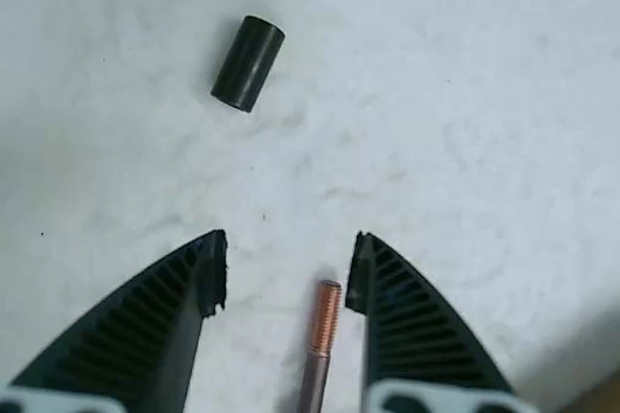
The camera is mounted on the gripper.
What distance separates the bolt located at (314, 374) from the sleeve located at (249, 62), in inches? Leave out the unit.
5.1
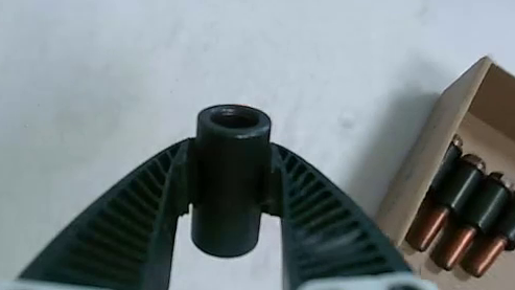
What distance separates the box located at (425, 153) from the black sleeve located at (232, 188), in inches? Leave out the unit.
7.8
